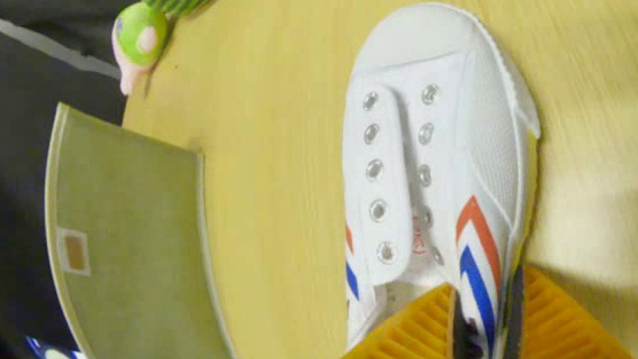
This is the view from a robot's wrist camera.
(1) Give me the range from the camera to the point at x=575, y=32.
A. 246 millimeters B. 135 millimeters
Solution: B
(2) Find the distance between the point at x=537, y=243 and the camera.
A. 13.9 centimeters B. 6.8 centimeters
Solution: A
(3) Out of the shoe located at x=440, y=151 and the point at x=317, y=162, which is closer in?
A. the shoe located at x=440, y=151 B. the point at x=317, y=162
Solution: A
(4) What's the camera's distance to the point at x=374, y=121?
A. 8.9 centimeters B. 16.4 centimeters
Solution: B
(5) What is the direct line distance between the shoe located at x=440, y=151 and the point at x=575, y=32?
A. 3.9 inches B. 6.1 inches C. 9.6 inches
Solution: A
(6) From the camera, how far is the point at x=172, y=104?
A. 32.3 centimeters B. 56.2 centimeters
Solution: B
